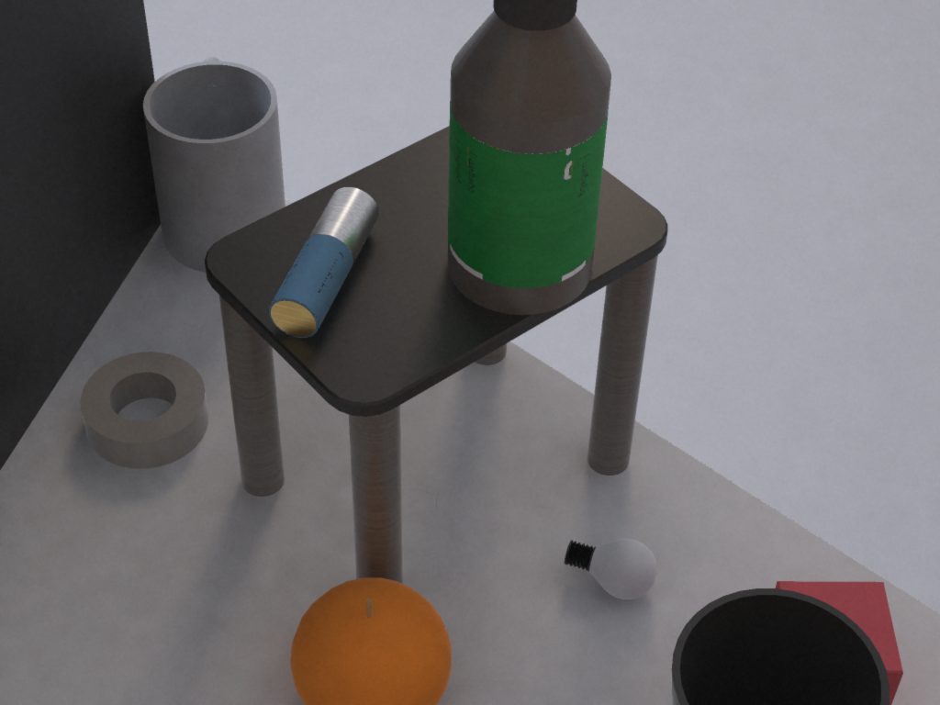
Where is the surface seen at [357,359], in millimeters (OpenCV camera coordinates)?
(-44, 3, 655)

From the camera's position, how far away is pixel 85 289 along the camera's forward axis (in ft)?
2.799

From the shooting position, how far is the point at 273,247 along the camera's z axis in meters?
0.699

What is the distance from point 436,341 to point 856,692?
0.210 meters

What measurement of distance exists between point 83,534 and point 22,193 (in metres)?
0.160

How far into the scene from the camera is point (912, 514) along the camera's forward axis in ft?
5.593

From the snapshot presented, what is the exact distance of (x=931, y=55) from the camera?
7.370 feet

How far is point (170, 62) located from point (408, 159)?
1533 millimetres

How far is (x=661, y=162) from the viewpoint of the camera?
2.080 m

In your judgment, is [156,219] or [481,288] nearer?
[481,288]

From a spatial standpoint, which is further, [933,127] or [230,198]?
[933,127]

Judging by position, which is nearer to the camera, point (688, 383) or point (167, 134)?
point (167, 134)

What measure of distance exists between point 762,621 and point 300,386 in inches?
11.52

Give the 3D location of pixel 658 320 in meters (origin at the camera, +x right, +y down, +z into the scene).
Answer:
(0.212, -0.036, 1.889)

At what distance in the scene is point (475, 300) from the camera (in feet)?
2.223

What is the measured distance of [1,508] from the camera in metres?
0.790

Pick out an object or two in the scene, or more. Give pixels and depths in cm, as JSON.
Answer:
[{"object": "mug", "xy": [216, 170], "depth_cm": 85.1}, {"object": "bulb", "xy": [616, 565], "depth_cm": 74.4}]

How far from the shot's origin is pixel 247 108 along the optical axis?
899 millimetres
